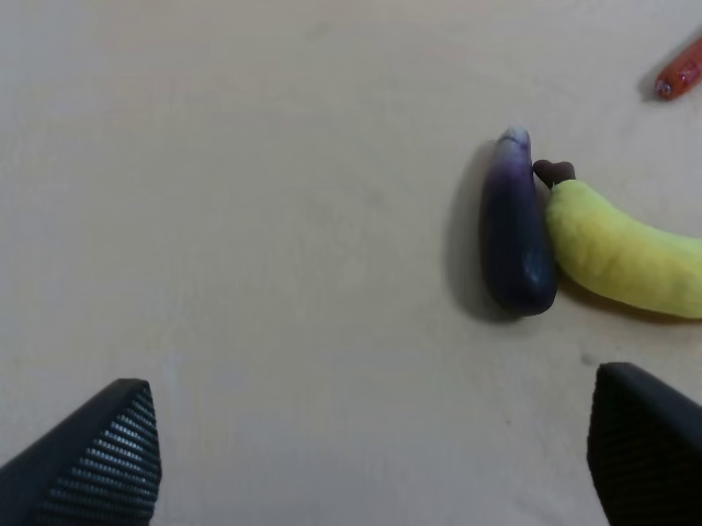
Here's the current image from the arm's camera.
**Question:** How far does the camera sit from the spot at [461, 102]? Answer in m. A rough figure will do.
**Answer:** Roughly 0.52 meters.

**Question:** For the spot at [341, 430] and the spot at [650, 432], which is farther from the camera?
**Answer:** The spot at [341, 430] is deeper.

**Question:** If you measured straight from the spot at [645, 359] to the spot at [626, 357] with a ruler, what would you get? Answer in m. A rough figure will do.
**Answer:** Somewhere around 0.01 meters.

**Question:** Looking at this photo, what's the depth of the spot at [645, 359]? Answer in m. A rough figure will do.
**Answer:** 0.40 meters, roughly.

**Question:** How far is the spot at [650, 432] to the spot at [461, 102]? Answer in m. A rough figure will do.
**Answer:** My estimate is 0.45 meters.

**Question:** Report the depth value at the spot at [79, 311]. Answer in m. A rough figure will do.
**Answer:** Roughly 0.41 meters from the viewpoint.

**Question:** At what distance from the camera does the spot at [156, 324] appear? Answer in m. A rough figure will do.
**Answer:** 0.41 meters from the camera.

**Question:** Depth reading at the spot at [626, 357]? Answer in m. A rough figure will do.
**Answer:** Approximately 0.40 meters.

